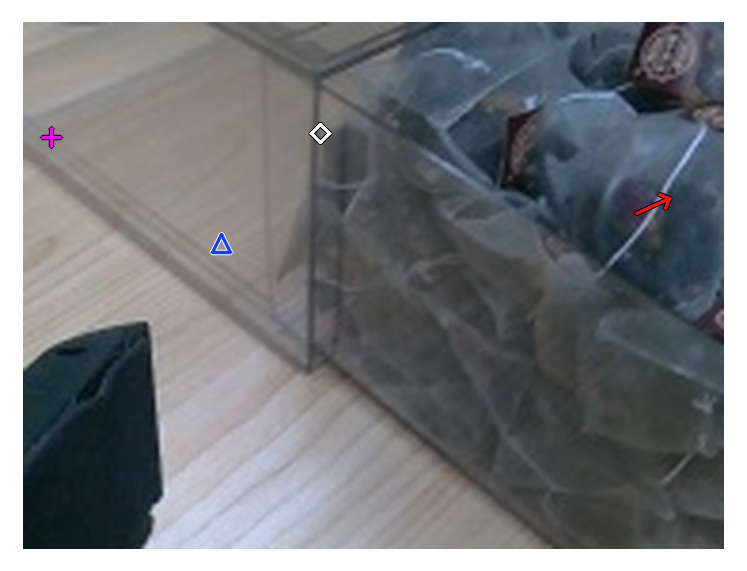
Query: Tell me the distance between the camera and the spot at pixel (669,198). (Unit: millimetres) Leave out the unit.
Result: 188
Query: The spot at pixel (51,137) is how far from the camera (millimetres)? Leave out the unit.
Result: 315
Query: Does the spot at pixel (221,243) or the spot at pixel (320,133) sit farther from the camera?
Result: spot at pixel (221,243)
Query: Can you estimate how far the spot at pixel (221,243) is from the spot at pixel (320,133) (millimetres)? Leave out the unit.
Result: 75
